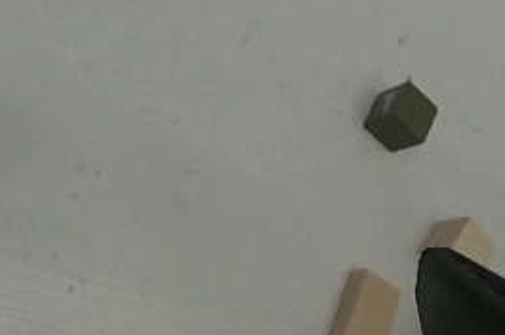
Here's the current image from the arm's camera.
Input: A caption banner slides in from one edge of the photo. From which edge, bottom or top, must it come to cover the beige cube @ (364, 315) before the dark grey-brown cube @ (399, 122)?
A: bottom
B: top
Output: A
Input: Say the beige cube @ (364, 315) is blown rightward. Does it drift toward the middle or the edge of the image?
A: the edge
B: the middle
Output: A
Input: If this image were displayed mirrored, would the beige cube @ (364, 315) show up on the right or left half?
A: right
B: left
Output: B
